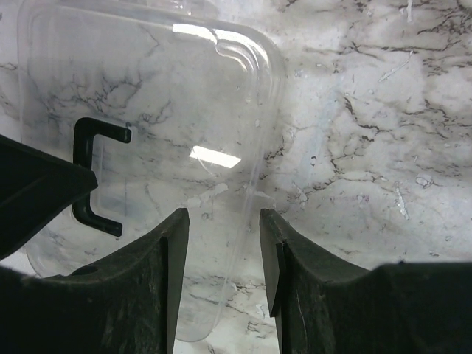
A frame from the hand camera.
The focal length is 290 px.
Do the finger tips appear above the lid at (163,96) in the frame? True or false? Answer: False.
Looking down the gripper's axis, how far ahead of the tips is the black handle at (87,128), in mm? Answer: Approx. 64 mm.
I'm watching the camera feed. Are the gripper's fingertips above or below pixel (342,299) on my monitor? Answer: Above.
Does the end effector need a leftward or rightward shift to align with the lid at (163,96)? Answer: Left.
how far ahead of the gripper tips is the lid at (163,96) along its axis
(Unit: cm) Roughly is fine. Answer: Approx. 8 cm.
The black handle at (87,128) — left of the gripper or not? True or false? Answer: True.
